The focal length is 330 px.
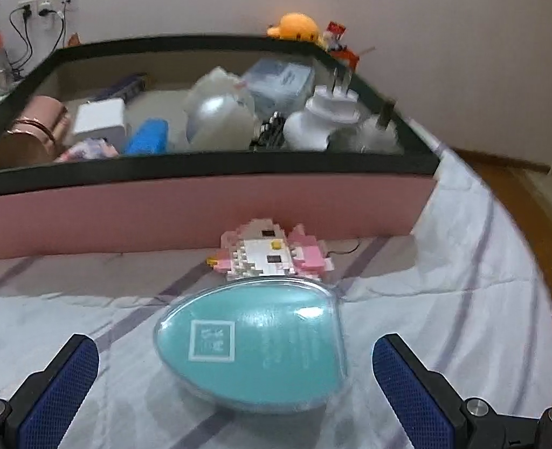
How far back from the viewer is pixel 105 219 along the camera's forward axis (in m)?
0.146

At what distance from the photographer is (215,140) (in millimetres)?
198

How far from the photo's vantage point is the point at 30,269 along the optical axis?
5.57 inches

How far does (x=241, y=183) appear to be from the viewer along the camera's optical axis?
151 millimetres

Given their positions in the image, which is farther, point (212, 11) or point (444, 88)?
point (444, 88)

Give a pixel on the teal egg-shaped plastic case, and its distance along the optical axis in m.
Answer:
(253, 349), 0.111 m

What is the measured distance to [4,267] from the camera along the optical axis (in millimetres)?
138

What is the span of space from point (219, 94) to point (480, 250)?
214 millimetres

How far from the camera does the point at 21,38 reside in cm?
85.9

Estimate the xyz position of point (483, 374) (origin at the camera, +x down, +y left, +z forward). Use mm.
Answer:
(76, -114, 139)

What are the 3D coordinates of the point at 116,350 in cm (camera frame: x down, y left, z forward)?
(5.4, 6.8, 12.4)

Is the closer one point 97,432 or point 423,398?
point 423,398

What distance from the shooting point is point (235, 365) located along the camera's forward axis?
10.6cm

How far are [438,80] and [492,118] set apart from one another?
0.617 meters

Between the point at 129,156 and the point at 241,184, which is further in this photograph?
the point at 241,184

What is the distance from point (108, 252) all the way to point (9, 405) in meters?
0.114

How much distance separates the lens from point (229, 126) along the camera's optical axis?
0.196 m

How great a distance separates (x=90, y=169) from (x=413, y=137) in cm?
18.2
